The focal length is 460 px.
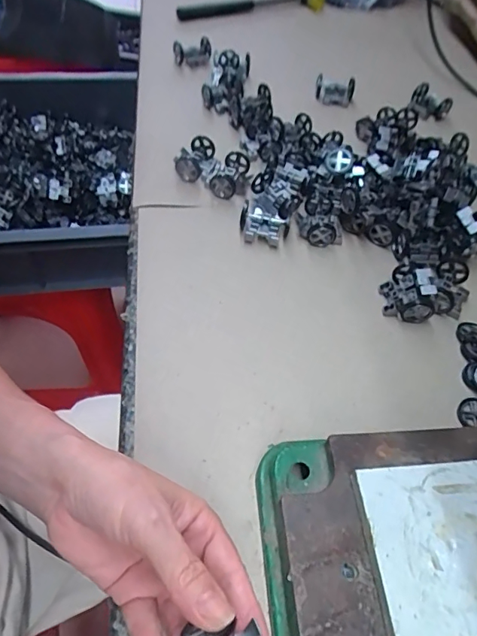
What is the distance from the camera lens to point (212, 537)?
25.2 cm

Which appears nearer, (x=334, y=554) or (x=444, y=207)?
(x=334, y=554)

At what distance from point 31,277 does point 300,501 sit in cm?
56.0

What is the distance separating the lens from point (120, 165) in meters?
0.77

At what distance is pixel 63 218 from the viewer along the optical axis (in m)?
0.71

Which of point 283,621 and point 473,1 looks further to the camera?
point 473,1

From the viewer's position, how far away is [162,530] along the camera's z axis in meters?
0.22

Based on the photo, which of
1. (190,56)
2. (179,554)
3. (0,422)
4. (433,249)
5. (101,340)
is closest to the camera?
(179,554)

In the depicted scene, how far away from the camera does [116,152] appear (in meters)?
0.78

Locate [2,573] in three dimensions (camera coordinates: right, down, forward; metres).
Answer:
(-0.191, 0.207, 0.373)

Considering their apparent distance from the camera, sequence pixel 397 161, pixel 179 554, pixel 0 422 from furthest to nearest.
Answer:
pixel 397 161, pixel 0 422, pixel 179 554

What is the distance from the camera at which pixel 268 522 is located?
0.934 ft

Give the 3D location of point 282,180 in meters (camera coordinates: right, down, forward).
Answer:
(0.046, -0.143, 0.478)

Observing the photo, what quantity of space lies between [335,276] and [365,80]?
1.832 feet

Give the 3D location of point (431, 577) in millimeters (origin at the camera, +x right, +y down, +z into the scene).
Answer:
(100, 134, 238)

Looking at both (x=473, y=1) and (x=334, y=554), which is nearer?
(x=334, y=554)

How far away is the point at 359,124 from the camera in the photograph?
0.55 meters

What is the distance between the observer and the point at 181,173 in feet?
1.57

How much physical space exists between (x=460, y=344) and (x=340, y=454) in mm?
172

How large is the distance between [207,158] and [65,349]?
0.46 meters

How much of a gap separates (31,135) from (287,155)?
48.3 centimetres

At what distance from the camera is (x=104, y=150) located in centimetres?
76.2

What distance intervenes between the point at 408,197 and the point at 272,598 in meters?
0.35
